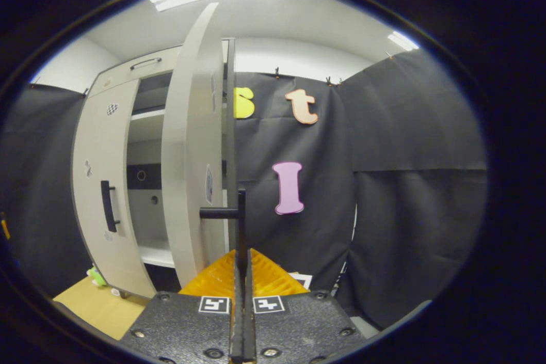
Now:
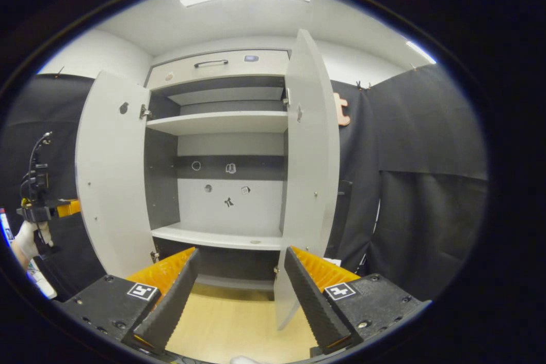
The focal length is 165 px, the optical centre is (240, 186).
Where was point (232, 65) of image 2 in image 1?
[165, 62]
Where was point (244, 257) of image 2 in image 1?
hidden
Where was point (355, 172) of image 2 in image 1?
[325, 175]
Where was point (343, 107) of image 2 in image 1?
[309, 104]
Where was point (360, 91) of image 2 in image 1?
[330, 87]
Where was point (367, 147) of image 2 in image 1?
[338, 146]
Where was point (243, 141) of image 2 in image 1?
hidden
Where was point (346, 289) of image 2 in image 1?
on the gripper
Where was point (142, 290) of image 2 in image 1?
on the gripper
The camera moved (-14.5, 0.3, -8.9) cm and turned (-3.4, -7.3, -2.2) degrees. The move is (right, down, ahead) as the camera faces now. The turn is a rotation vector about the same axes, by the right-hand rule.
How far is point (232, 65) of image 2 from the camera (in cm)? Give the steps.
Match in image 1: (165, 62)
Lens distortion: too large to triangulate
Estimated depth ≈ 40.8 cm
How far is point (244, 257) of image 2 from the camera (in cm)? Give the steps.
Match in image 1: hidden, so can't triangulate
Estimated depth ≈ 67.1 cm
